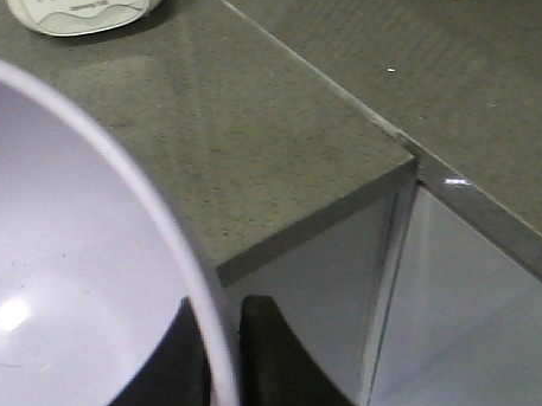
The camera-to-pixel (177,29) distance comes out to 73.5 cm.
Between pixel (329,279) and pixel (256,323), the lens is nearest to pixel (256,323).
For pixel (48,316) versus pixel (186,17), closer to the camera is pixel (48,316).
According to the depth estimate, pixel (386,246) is 67.3 cm from the camera.
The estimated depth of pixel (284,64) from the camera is 66.9 cm.
